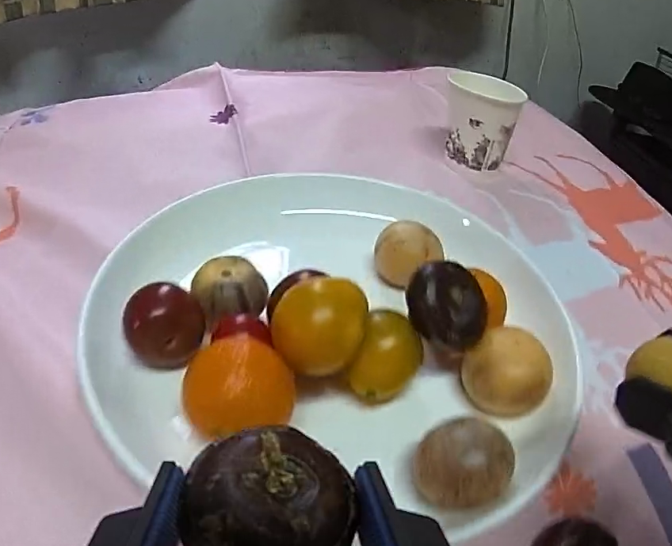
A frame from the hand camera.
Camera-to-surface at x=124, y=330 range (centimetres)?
20.5 cm

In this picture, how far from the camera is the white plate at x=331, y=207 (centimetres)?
32.4 cm

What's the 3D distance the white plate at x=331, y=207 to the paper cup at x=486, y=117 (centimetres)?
16.5 cm

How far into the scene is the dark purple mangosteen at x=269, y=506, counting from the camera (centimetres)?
9.1 cm

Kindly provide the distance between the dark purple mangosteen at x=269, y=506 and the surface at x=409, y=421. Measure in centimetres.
13.6 cm

